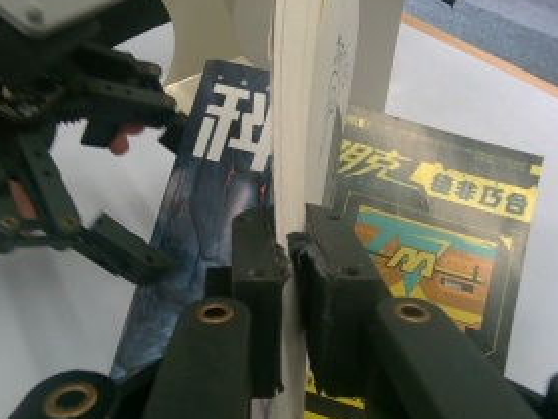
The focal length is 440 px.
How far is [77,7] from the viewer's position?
0.556 feet

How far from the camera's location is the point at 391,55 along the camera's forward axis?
35.3 centimetres

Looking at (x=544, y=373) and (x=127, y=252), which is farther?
(x=544, y=373)

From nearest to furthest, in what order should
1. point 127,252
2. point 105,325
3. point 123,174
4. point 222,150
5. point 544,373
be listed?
point 127,252 < point 222,150 < point 544,373 < point 105,325 < point 123,174

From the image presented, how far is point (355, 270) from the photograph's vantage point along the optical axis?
0.081 m

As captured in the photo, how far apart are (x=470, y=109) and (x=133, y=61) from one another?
291mm

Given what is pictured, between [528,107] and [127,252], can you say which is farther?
[528,107]

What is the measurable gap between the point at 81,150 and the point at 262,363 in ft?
1.220

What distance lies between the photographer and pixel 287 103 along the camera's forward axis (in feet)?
0.313

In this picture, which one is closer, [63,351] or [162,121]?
[162,121]

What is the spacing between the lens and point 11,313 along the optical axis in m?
0.291

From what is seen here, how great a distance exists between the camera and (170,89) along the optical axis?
1.458 feet

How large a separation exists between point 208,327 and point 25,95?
0.548ft

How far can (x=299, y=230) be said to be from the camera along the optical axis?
10.1cm

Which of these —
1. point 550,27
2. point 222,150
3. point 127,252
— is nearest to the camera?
point 127,252

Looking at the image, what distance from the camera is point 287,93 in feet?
0.312

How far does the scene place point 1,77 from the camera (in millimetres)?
172

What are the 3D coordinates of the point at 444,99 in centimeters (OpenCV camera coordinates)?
(14.6, -9.7, 40.2)

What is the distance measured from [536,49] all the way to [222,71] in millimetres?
1643

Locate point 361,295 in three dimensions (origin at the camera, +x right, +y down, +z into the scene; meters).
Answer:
(0.014, 0.015, 0.078)

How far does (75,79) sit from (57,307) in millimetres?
168

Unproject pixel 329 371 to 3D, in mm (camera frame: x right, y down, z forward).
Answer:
(9, 30, 80)

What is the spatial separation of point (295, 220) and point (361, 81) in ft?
0.933
